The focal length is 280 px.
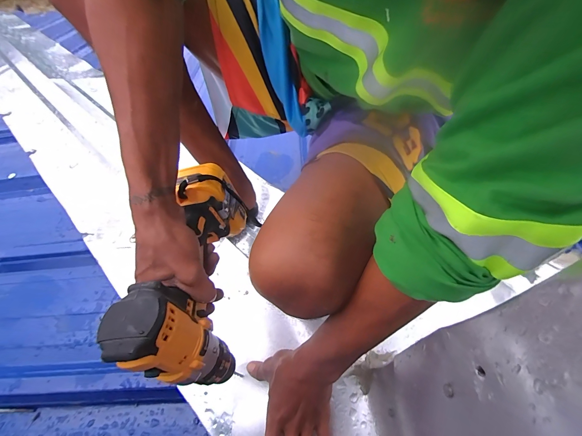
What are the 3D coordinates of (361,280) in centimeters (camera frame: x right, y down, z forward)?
(6.3, 5.5, 24.5)

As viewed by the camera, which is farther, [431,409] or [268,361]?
[268,361]

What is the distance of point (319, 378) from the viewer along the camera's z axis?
29.7 centimetres

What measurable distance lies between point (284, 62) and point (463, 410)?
416mm

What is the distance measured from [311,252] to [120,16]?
0.245 metres

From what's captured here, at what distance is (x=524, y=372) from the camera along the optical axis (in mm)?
126

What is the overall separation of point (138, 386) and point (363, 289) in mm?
377

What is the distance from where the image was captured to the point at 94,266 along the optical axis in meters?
0.566

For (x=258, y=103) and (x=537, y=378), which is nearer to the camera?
(x=537, y=378)

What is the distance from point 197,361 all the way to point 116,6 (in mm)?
307

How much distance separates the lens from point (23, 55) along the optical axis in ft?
4.243

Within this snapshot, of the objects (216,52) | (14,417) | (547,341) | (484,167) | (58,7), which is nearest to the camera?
(547,341)

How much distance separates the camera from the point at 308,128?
0.413 metres

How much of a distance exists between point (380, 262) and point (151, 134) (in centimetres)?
22.8

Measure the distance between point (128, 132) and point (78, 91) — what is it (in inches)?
42.49

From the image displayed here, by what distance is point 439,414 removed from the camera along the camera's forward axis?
8.36 inches

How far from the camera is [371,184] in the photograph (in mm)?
272

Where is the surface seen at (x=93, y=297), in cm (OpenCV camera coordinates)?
(-37.1, 14.9, 52.0)

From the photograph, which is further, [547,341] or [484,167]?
[484,167]

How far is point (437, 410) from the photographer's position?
0.705ft

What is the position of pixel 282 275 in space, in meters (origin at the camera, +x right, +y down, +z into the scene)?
(-0.007, 0.047, 0.226)

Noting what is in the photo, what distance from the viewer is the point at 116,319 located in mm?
215

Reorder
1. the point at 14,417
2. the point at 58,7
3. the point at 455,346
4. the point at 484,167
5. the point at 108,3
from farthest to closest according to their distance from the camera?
the point at 14,417, the point at 58,7, the point at 108,3, the point at 455,346, the point at 484,167
